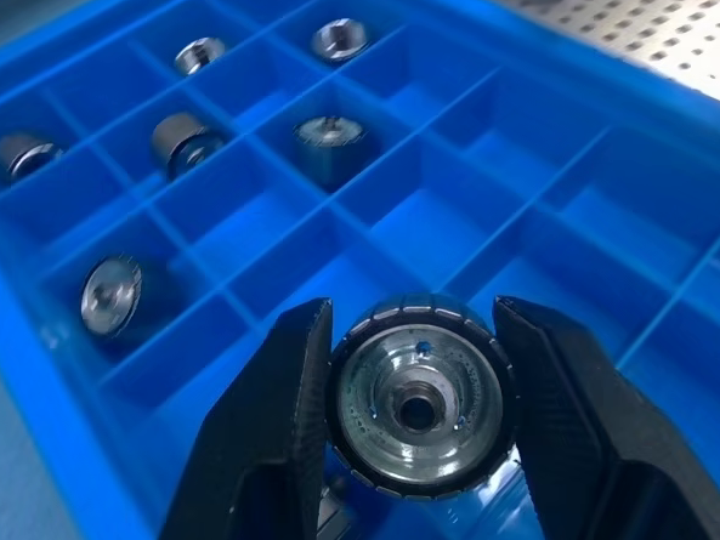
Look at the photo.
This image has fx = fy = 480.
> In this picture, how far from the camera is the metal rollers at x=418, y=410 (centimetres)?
9.2
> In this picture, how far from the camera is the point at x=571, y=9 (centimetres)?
29.8
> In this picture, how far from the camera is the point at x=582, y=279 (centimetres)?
17.7
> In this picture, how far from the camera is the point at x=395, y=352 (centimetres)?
9.4
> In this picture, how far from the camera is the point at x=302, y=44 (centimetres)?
26.7
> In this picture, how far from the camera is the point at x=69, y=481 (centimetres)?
11.8
